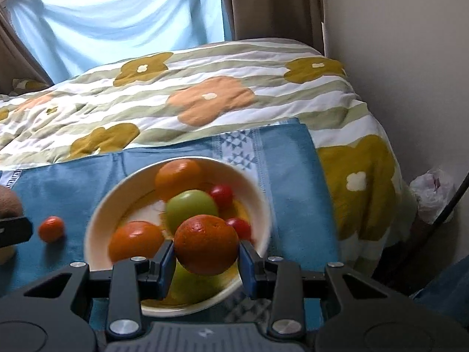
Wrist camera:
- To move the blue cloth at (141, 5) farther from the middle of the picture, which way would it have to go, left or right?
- Left.
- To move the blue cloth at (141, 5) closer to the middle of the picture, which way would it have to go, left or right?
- Right.
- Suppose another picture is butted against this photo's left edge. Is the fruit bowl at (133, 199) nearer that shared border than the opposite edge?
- Yes.
